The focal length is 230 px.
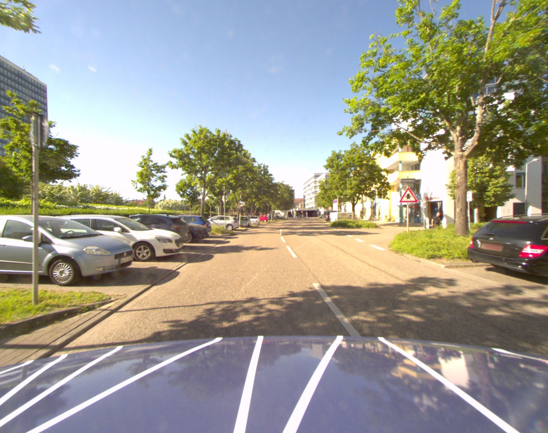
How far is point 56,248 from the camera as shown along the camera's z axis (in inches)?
189

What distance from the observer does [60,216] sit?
14495 mm

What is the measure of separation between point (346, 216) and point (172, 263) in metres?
28.5

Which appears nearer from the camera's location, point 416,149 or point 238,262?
point 238,262

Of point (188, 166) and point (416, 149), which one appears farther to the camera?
point (188, 166)

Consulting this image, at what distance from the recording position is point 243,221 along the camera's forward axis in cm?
2988

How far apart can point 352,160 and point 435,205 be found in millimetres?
15138

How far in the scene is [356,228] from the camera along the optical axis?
25739 mm

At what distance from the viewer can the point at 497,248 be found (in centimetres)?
565

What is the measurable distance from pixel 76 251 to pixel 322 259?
6949mm

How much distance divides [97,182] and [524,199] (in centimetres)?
6497

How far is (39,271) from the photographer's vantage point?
465 cm

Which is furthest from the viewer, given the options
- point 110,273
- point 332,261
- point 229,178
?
point 229,178

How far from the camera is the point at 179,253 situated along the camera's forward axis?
27.3ft

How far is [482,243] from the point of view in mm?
5989

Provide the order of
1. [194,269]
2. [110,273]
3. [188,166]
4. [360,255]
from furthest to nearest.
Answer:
[188,166]
[360,255]
[194,269]
[110,273]

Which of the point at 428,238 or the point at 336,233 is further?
the point at 336,233

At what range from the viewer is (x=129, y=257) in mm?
5852

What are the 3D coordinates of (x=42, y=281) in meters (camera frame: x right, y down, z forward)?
(-4.95, 1.38, 4.70)

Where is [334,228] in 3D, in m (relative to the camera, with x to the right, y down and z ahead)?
(6.68, 1.31, 26.66)

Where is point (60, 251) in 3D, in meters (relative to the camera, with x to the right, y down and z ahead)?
(-4.56, 0.74, 4.74)

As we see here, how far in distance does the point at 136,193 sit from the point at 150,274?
14521mm

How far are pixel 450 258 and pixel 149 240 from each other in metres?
9.51
